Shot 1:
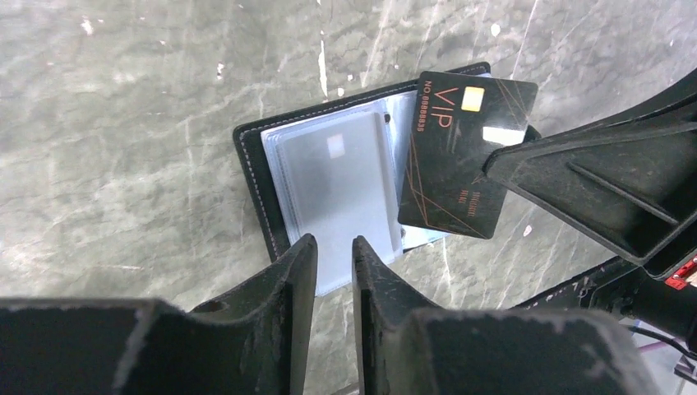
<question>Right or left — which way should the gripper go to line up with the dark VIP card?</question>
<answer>right</answer>
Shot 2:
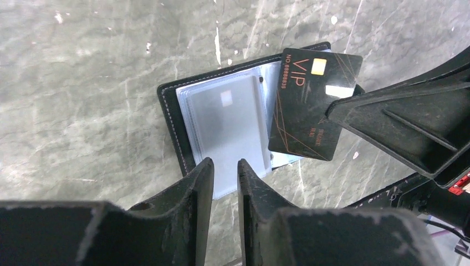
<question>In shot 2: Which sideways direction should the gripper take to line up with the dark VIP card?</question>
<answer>right</answer>
